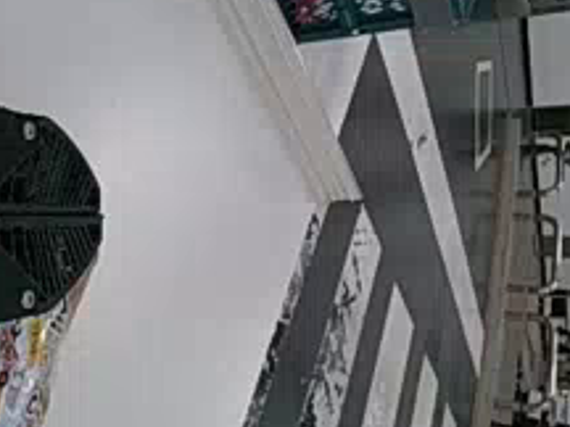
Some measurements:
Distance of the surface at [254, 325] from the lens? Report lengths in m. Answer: 0.48 m
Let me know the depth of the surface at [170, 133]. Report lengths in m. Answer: 0.38 m
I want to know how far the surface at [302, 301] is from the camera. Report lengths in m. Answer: 2.28 m
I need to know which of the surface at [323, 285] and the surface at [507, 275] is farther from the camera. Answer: The surface at [507, 275]
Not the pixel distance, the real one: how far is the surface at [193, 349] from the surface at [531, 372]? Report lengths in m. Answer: 9.55 m
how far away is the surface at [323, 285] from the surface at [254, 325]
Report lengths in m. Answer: 2.01 m
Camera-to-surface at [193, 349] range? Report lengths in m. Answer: 0.40 m
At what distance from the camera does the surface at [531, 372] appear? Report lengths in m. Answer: 8.82 m
